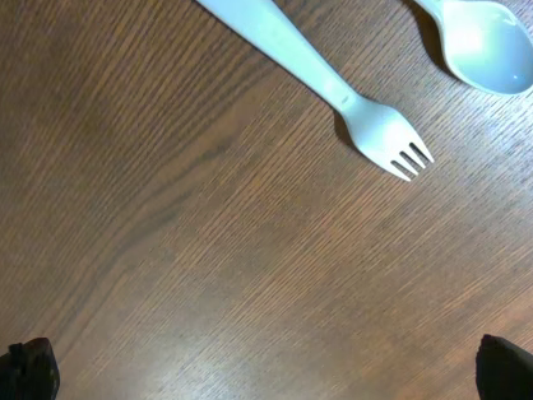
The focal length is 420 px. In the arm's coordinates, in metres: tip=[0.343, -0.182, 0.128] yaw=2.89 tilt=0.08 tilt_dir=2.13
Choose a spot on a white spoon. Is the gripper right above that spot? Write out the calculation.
White spoon: at (487, 45)
Spot straight below the gripper: (243, 155)
Error right in the picture ≈ 0.111 m
Error up in the picture ≈ 0.055 m
Picture right, in the arm's axes = (cos(yaw), sin(yaw)) = (cos(2.89), sin(2.89)) = (-0.969, 0.249)
Picture up, in the arm's axes = (-sin(yaw), cos(yaw)) = (-0.249, -0.969)
Move = error right · picture right + error up · picture up = 0.111 · (-0.969, 0.249) + 0.055 · (-0.249, -0.969) = (-0.121, -0.026) m
New position = tip + move = (0.343, -0.182) + (-0.121, -0.026) = (0.222, -0.208) m
Length of the move = √((-0.121)² + (-0.026)²) = 0.124 m
Lined up (within 0.02 m)? 0.124 ≥ 0.02, so no
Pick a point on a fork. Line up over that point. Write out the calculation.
Fork: at (385, 139)
Spot straight below the gripper: (243, 155)
Error right in the picture ≈ 0.070 m
Error up in the picture ≈ 0.011 m
Picture right, in the arm's axes = (cos(yaw), sin(yaw)) = (cos(2.89), sin(2.89)) = (-0.969, 0.249)
Picture up, in the arm's axes = (-sin(yaw), cos(yaw)) = (-0.249, -0.969)
Move = error right · picture right + error up · picture up = 0.070 · (-0.969, 0.249) + 0.011 · (-0.249, -0.969) = (-0.071, 0.007) m
New position = tip + move = (0.343, -0.182) + (-0.071, 0.007) = (0.272, -0.175) m
Length of the move = √((-0.071)² + 0.007²) = 0.071 m
Lined up to begin with (within 0.02 m)? 0.071 ≥ 0.02, so no
